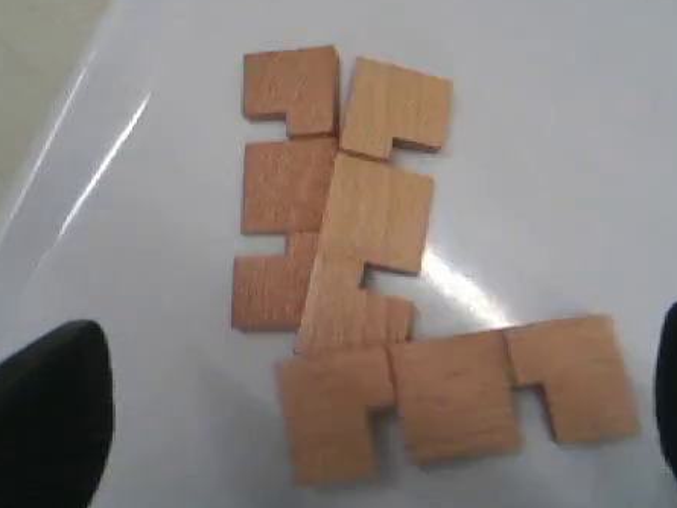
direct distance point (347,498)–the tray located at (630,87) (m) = 0.122
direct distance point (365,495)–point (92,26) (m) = 0.151
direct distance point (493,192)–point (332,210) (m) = 0.041
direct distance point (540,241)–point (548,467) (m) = 0.052
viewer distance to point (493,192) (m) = 0.187
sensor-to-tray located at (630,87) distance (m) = 0.186
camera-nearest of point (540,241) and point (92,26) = point (540,241)
